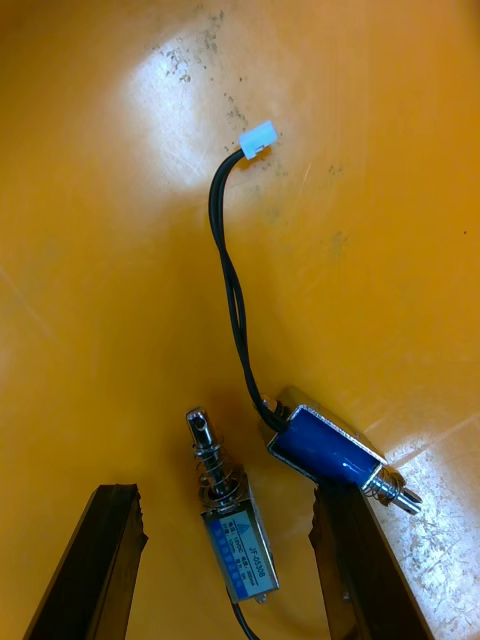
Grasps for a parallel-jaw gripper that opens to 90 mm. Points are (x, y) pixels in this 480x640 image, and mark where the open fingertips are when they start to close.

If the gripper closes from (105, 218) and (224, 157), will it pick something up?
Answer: No

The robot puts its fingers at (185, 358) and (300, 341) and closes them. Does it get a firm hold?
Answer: Yes

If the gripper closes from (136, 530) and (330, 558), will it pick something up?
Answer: Yes

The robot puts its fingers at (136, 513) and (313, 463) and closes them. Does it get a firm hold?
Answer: No

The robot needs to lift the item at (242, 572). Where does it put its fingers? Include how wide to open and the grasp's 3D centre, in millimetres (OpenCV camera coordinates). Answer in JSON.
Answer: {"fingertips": [[172, 521], [291, 494]], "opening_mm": 34, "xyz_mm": [0, 56, 110]}

